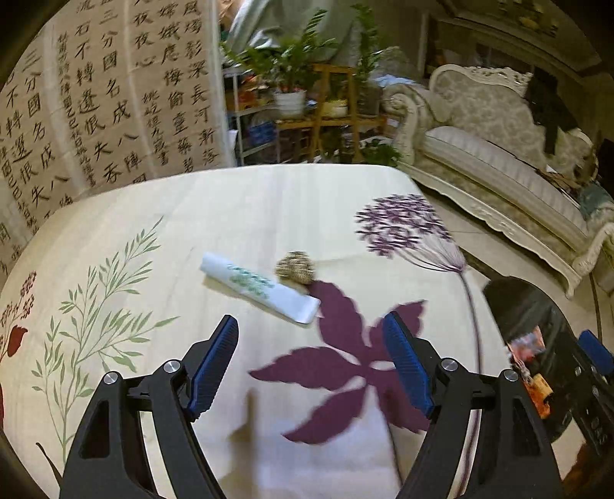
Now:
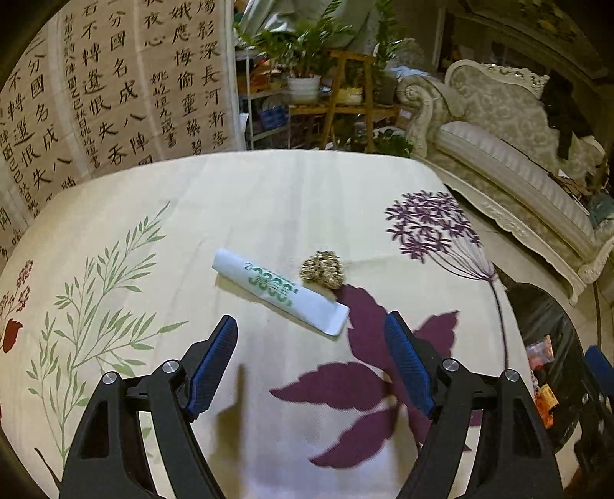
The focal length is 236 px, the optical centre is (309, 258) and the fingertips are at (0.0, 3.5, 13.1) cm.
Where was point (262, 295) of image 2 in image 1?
[242, 291]
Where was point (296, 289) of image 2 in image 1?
[271, 284]
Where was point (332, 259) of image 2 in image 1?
[302, 257]
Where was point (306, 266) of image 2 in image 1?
[280, 265]
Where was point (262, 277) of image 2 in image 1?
[242, 275]
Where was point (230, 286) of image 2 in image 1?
[215, 285]
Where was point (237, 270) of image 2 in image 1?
[221, 270]
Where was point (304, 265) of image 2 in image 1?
[278, 264]
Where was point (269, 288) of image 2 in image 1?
[248, 285]
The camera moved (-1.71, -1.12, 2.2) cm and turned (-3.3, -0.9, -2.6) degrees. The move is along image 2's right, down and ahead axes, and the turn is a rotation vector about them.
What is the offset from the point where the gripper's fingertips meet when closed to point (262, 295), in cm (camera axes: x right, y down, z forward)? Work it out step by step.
Same point in image 1: (242, 291)
Lens distortion: small
Without the rotation = (242, 291) rotated by (3.3, 0.9, 2.6) degrees = (245, 274)
Disparity in y = 274 - 295 = -21 px
Pixels from centre = 274 - 258 = 16 px
Depth = (focal length * move down - pixels from centre * move ahead) / disparity = (236 * (-1.12) - 16 * 2.2) / (-21) = (-264.32 - 35.2) / (-21) = -299.52 / (-21) = 14.3 cm
Right of the camera = (x - centre x) * depth / focal length = (262 - 309) * 14.3 / 236 = -2.8 cm
Down from the camera = (y - centre y) * depth / focal length = (295 - 258) * 14.3 / 236 = 2.2 cm
Offset = (right, down, depth) - fingertips = (-2.8, 2.2, 14.3) - (0.0, 3.5, 13.1) = (-2.8, -1.3, 1.2) cm
Would the fingertips close on that exact spot? maybe
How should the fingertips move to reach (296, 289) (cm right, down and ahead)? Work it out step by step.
Same point in image 1: (271, 284)
Lens distortion: small
Without the rotation = (271, 284) rotated by (3.3, 0.9, 2.6) degrees = (274, 269)
Disparity in x = 274 - 296 = -22 px
Pixels from centre = 274 - 309 = -35 px
Depth = (focal length * move right - pixels from centre * move ahead) / disparity = (236 * (-1.71) - (-35) * 2.2) / (-22) = (-403.56 - (-77)) / (-22) = -326.56 / (-22) = 14.8 cm
Right of the camera = (x - centre x) * depth / focal length = (296 - 309) * 14.8 / 236 = -0.8 cm
Down from the camera = (y - centre y) * depth / focal length = (289 - 258) * 14.8 / 236 = 1.9 cm
Offset = (right, down, depth) - fingertips = (-0.8, 1.9, 14.8) - (0.0, 3.5, 13.1) = (-0.8, -1.6, 1.7) cm
Would the fingertips close on that exact spot? no
